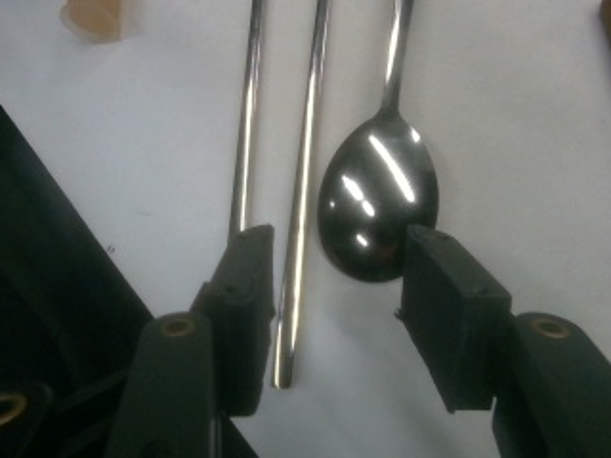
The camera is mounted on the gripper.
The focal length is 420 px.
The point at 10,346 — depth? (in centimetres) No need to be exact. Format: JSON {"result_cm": 18}
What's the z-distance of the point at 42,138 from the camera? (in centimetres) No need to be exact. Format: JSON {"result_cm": 16}
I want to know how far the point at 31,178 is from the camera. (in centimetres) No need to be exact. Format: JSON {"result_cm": 21}
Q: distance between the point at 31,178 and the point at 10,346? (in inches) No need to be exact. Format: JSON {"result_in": 3}
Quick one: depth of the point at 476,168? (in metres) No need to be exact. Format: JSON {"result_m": 0.14}
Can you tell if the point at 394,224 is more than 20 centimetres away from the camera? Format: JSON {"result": false}
